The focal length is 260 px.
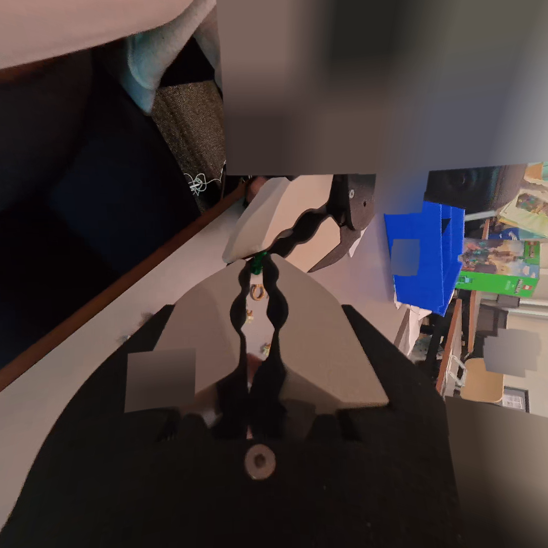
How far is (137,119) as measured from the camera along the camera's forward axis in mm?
297

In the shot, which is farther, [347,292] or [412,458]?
[347,292]

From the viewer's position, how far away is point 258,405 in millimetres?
233

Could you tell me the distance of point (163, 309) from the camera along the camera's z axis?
3.50 inches

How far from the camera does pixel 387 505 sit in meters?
0.044

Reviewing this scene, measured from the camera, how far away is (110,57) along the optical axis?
0.264 metres

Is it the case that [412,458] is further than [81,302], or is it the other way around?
[81,302]

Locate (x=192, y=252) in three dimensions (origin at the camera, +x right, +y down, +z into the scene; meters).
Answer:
(-0.069, -0.017, 0.217)

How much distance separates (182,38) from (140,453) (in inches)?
11.31

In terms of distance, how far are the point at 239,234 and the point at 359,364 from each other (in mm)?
90

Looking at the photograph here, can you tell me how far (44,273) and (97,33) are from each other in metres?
0.206

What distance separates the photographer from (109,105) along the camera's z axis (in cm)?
26.3

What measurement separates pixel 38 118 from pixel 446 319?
8.758 feet

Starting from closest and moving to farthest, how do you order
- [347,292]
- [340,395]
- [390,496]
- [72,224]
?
1. [390,496]
2. [340,395]
3. [72,224]
4. [347,292]

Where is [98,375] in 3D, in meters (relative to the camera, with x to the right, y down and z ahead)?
(-0.047, 0.027, 0.066)

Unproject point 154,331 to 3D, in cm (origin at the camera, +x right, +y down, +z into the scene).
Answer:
(-3.8, 1.8, 8.0)

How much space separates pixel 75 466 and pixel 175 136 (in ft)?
3.470

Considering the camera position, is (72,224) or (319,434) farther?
(72,224)

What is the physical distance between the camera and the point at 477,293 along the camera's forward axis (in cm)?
235.0

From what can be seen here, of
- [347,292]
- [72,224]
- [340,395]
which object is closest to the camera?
[340,395]

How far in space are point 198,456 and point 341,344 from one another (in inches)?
1.90

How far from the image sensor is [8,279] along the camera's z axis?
21.5 cm

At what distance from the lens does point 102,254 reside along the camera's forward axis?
286 mm
